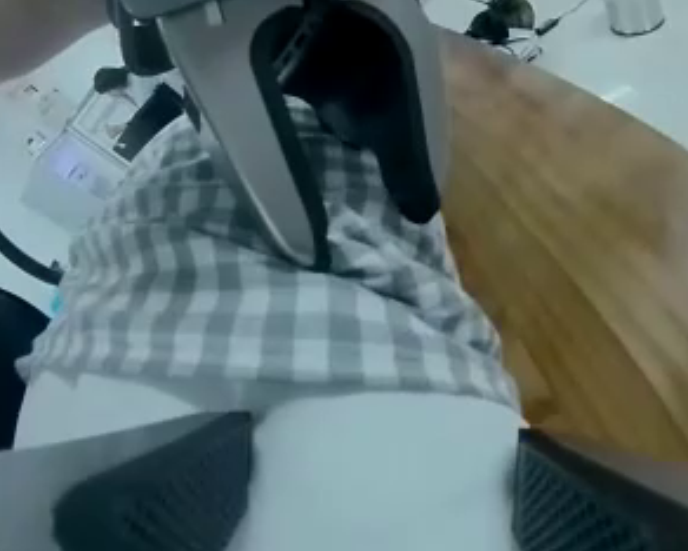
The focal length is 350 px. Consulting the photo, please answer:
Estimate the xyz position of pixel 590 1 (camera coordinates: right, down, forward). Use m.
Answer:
(1.243, -1.412, 1.284)

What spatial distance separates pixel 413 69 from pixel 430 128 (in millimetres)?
27

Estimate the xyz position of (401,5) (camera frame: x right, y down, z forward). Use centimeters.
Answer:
(2.4, -12.2, 13.6)

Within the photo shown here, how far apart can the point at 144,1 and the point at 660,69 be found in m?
1.62

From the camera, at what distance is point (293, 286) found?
13.4 centimetres

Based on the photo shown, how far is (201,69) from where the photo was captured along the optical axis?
10.5cm

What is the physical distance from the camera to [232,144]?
11.3cm

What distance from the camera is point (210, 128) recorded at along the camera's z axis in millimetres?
111

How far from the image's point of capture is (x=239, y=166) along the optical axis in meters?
0.12

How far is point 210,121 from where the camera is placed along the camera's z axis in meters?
0.11

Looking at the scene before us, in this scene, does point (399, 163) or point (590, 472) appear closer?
point (590, 472)

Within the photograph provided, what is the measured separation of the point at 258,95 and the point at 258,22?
2.8 centimetres

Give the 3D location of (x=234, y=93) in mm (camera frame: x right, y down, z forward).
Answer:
(-38, -60, 111)

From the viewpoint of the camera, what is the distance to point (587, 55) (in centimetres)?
117.9

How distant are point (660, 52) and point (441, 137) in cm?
160.7

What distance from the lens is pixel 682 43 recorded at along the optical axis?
0.86 m

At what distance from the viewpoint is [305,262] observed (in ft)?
0.43

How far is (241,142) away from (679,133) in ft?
4.39
